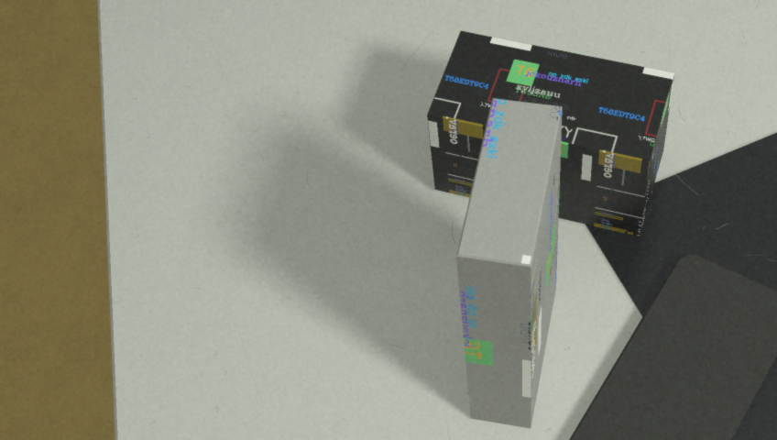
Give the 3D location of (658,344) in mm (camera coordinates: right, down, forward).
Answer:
(147, 68, 718)

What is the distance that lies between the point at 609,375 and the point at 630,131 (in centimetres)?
13.2

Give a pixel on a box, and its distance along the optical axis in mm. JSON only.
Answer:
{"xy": [594, 123], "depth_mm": 720}

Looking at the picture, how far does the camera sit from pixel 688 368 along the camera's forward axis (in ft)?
2.323

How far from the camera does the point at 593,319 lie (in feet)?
2.431

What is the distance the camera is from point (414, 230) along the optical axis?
0.784m

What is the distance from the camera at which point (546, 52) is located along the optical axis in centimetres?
75.0

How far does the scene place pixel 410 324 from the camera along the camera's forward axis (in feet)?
2.460

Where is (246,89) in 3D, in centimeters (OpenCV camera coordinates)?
(-9.2, -8.5, 85.5)

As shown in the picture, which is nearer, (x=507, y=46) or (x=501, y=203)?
(x=501, y=203)

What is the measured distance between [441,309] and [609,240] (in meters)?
0.107

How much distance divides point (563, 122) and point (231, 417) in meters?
0.244

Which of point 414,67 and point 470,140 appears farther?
point 414,67

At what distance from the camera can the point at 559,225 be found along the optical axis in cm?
77.7

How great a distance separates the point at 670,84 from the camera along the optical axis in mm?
730

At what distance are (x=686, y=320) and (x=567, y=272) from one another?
74 millimetres

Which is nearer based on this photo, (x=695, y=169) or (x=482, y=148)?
(x=482, y=148)

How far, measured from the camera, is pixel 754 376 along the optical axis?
0.702 meters
